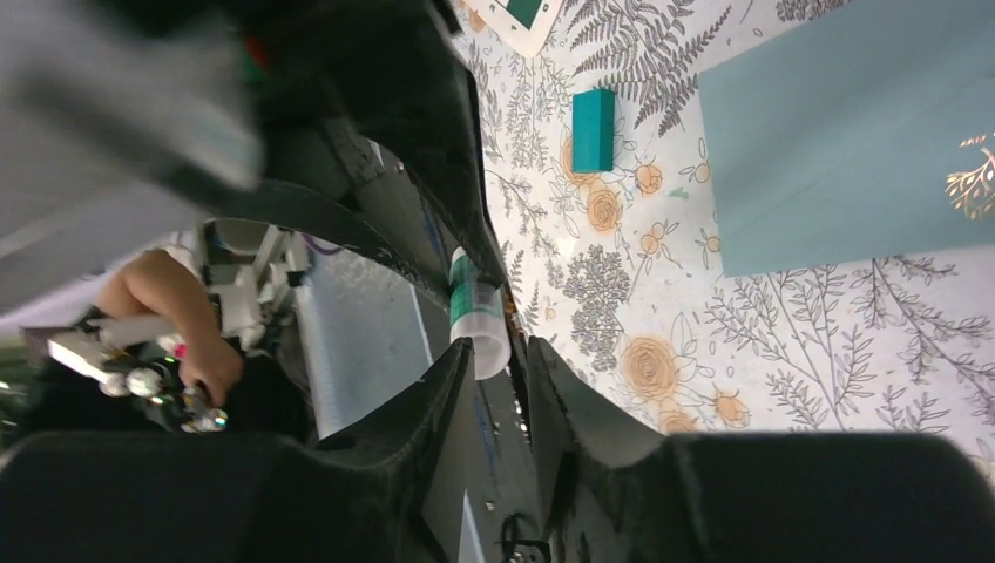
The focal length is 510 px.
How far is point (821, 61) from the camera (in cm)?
22.5
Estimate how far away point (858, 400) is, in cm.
22.6
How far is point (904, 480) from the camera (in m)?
0.031
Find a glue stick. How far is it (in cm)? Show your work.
Pixel: (474, 307)
Edge pixels: (451, 317), (502, 307)
Apparent size = √((502 - 451)² + (317 - 307)²) = 52 px
Physical size ≈ 1.8 cm
Depth = focal length · physical size / apparent size = 510 · 1.8 / 52 = 17.7 cm
